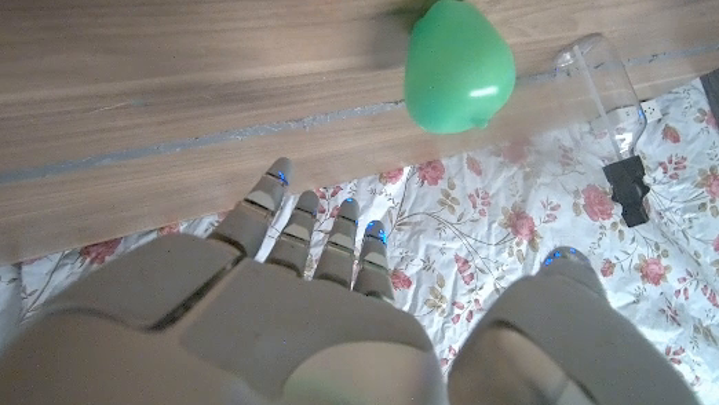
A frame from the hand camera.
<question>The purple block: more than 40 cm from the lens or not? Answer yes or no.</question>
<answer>I don't see any purple block in this image.</answer>
